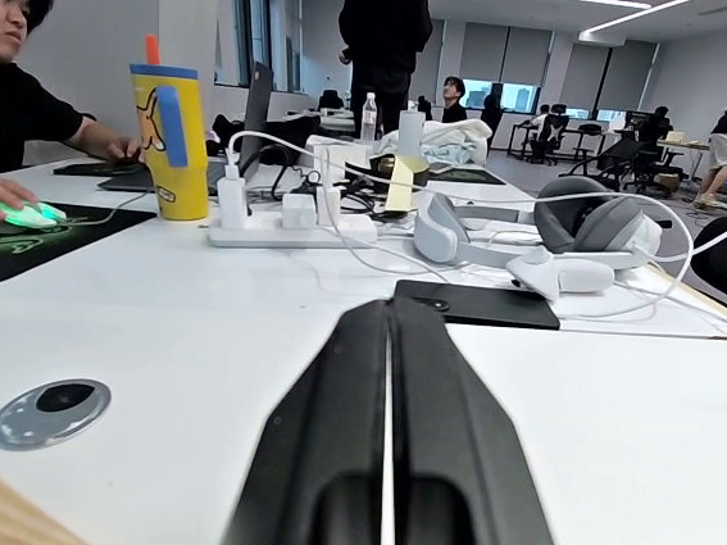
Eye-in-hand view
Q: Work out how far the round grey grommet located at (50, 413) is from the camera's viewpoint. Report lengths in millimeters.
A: 226 millimeters
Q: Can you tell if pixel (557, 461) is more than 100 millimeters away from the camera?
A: yes
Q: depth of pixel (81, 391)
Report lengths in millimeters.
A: 244 millimeters
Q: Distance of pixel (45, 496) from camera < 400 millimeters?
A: yes
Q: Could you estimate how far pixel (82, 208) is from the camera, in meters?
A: 0.636 meters
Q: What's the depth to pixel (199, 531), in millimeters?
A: 167 millimeters
